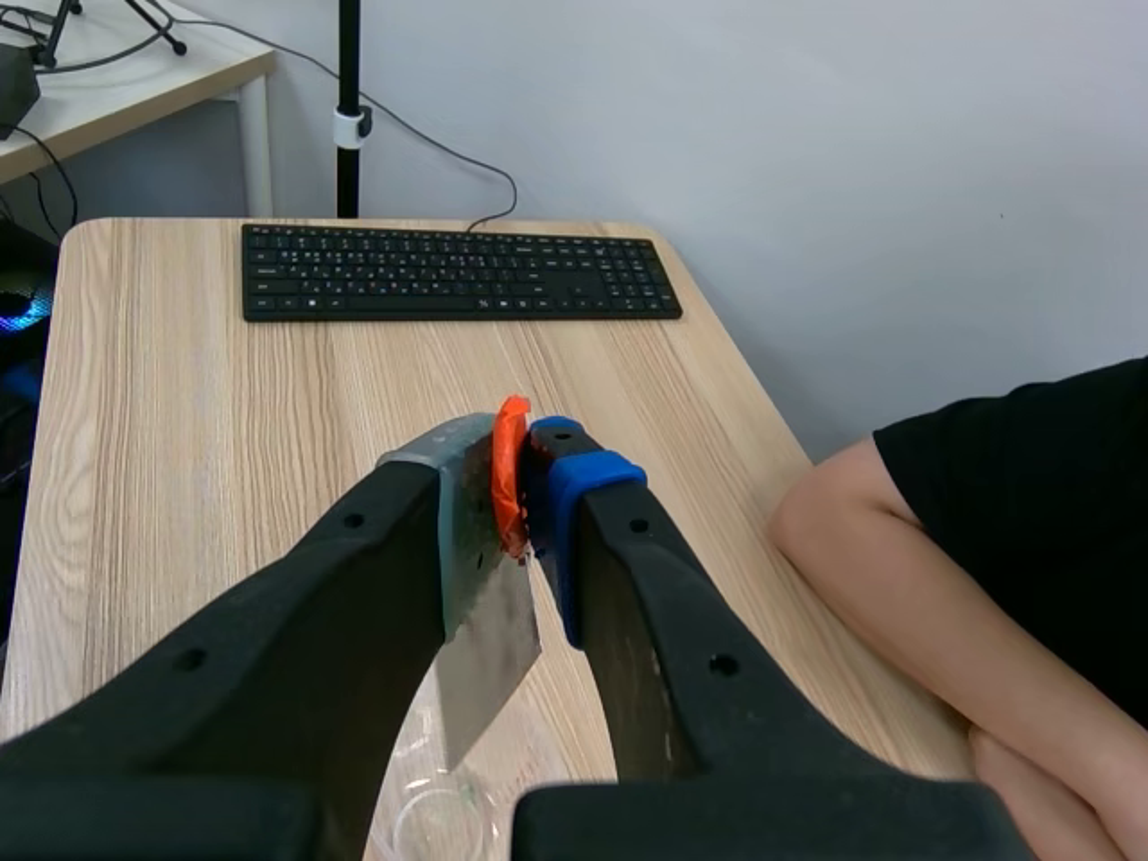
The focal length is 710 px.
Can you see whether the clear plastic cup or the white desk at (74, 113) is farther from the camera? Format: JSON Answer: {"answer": "white desk"}
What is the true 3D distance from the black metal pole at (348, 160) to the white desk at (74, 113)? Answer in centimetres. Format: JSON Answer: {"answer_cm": 27.3}
